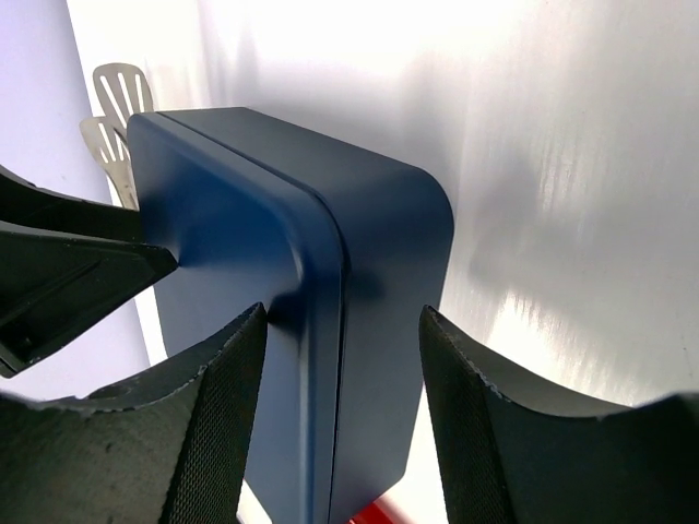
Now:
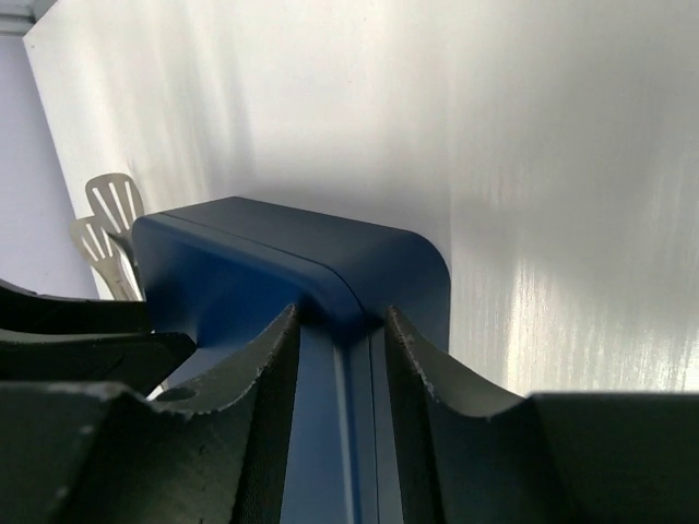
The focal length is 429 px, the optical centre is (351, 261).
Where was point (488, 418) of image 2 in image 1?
on the gripper
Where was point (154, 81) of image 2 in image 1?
out of view
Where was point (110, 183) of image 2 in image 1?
[120, 74]
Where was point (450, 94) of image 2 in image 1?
out of view
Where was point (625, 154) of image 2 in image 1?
out of view
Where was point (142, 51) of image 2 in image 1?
out of view
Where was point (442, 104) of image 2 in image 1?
out of view
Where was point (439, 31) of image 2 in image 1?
out of view
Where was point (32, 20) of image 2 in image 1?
out of view
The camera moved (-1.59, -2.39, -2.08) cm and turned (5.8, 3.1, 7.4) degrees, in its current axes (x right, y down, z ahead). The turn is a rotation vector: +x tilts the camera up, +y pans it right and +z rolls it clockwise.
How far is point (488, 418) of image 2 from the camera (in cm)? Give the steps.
Same point in image 1: it moves with the camera, so can't triangulate
Depth by eye ≈ 4.4 cm
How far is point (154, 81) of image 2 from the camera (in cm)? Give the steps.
Same point in image 1: out of view, so can't triangulate
Depth by eye ≈ 31.3 cm
